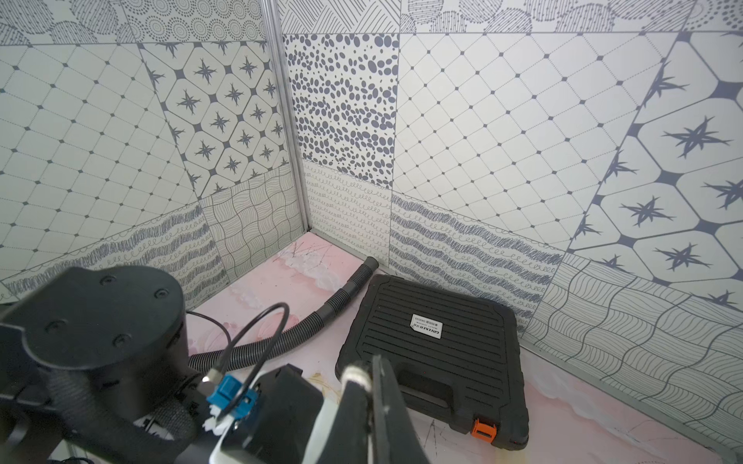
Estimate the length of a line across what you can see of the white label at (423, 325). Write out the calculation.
Actual span: about 7.1 cm
Edge pixels: (410, 321), (441, 331)
Span in pixels = sqrt((441 - 410)^2 + (331 - 321)^2) = 33 px
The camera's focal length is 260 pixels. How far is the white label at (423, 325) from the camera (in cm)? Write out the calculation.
Depth = focal length * actual span / span in pixels = 260 * 7.1 / 33 = 55.9 cm
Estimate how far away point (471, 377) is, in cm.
51.1
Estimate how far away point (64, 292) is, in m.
0.133
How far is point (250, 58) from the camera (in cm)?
70.4
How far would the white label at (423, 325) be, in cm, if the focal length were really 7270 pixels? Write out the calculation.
Depth = focal length * actual span / span in pixels = 7270 * 7.1 / 33 = 1564.2 cm
